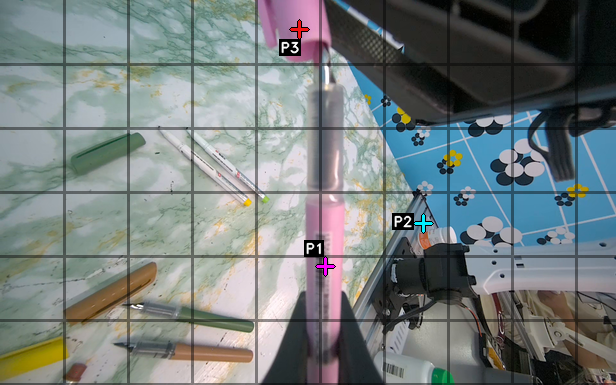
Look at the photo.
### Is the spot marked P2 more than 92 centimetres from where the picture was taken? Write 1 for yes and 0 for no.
0

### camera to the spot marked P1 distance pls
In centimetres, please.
6.3 centimetres

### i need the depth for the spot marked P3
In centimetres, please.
5.1 centimetres

